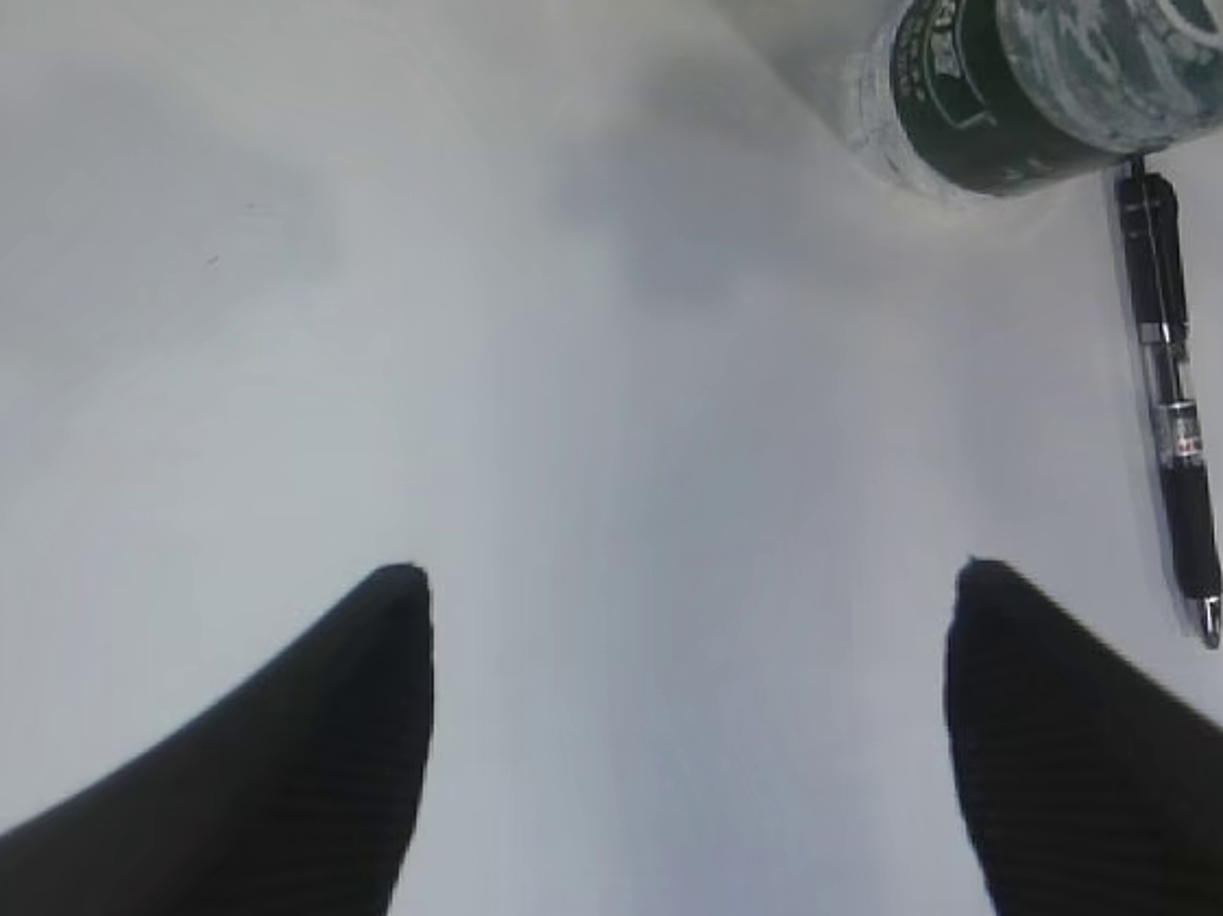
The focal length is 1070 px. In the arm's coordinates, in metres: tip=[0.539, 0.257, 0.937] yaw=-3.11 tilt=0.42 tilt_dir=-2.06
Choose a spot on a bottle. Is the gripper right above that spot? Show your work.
Bottle: pixel (1064, 44)
Where the gripper would land: (546, 477)
Gap right in the image: about 0.082 m
Gap up in the image: about 0.088 m
Image right, in the arm's axes = (cos(yaw), sin(yaw)) = (cos(-3.11), sin(-3.11)) = (-1.000, -0.032)
Image up, in the arm's axes = (-sin(yaw), cos(yaw)) = (0.032, -1.000)
Move = gap right * image right + gap up * image up = 0.082 * (-1.000, -0.032) + 0.088 * (0.032, -1.000) = (-0.079, -0.091) m
New position = tip + move = (0.539, 0.257) + (-0.079, -0.091) = (0.460, 0.166) m
Distance to move = sqrt((-0.079)^2 + (-0.091)^2) = 0.121 m
Lined up (within 0.02 m)? 0.121 >= 0.02, so no
